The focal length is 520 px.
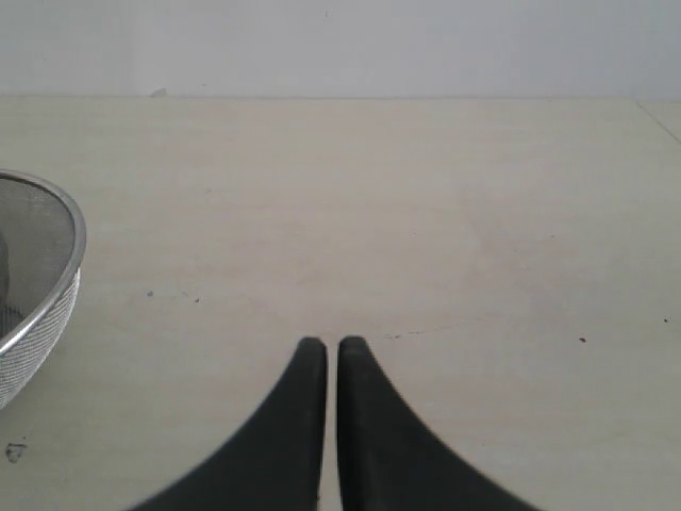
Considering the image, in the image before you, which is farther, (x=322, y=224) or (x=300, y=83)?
(x=300, y=83)

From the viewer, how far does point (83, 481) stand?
0.258 m

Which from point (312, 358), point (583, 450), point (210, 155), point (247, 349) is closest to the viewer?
point (312, 358)

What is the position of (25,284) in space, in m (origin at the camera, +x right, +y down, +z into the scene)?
(-0.199, 0.034, 0.336)

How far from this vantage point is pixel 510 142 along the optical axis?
56.0 centimetres

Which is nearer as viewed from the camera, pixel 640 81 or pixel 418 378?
pixel 418 378

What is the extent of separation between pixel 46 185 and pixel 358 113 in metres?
0.370

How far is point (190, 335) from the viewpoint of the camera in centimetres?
33.6

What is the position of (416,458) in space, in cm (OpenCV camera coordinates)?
(1.1, 3.1, 7.1)

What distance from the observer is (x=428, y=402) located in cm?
29.5

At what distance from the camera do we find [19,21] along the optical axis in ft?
1.990

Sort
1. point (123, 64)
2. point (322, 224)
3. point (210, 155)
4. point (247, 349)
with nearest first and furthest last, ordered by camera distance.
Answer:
point (247, 349), point (322, 224), point (210, 155), point (123, 64)

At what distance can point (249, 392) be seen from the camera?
30.1 cm

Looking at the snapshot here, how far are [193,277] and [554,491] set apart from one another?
26.3 cm

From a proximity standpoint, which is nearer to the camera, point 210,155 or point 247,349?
point 247,349

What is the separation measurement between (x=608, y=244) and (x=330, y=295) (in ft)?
0.736

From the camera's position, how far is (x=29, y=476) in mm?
261

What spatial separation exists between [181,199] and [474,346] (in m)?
0.284

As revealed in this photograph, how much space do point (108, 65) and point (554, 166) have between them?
1.714 feet

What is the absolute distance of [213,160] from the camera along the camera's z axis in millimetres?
532

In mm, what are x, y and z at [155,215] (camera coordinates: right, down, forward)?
(-156, -14, 449)

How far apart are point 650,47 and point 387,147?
0.338 meters

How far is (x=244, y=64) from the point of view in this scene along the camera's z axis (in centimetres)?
63.6
